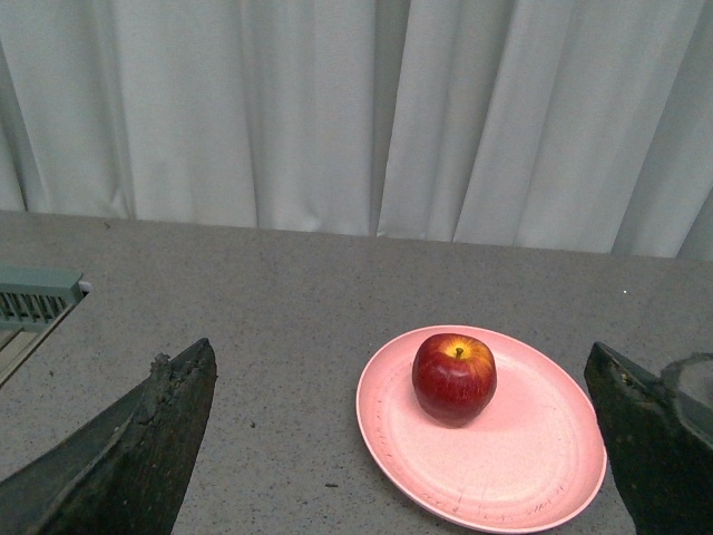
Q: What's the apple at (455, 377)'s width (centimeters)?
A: A gripper closing on the apple at (455, 377) needs an opening of about 7.5 centimeters.
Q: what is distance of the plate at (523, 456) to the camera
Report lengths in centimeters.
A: The depth of the plate at (523, 456) is 39.9 centimeters.
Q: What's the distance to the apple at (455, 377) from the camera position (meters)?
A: The camera sees the apple at (455, 377) at a depth of 0.390 meters.
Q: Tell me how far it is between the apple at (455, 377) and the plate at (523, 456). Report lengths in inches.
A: The 3D distance between the apple at (455, 377) and the plate at (523, 456) comes to 3.9 inches.
